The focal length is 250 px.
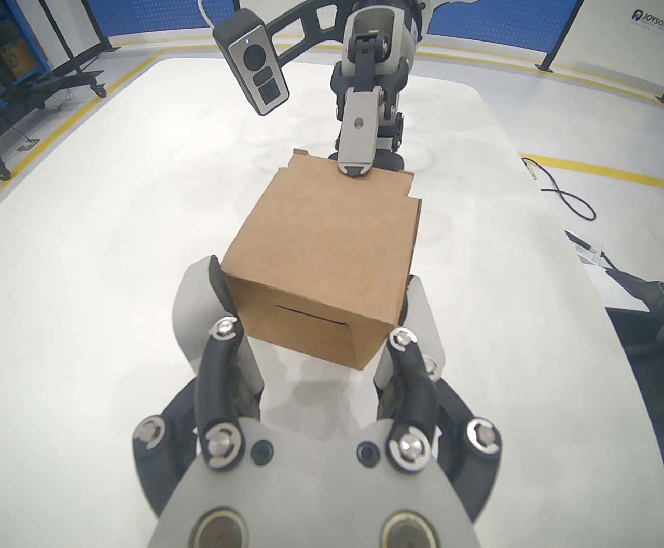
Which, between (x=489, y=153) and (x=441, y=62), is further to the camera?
(x=441, y=62)

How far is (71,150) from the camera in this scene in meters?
0.28

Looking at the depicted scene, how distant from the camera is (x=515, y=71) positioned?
6.712ft

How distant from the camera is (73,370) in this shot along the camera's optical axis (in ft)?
0.51

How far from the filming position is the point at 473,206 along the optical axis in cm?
25.8

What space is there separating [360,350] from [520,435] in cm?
12.2

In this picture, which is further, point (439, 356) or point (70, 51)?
point (70, 51)

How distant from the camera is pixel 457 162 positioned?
29.9 centimetres

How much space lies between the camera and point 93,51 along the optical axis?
221.1 cm

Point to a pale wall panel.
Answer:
[621, 30]

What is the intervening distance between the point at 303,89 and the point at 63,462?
1.624 feet

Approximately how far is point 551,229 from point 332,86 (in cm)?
26.1

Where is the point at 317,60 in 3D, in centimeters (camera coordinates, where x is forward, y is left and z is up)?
(207.7, -0.5, 189.9)

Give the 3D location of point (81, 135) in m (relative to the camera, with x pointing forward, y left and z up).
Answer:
(0.298, 0.308, 0.186)

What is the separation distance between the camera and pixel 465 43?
218.8cm

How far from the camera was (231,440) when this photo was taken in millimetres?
60

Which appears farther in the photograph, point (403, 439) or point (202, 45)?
point (202, 45)

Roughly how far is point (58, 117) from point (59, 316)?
2452mm
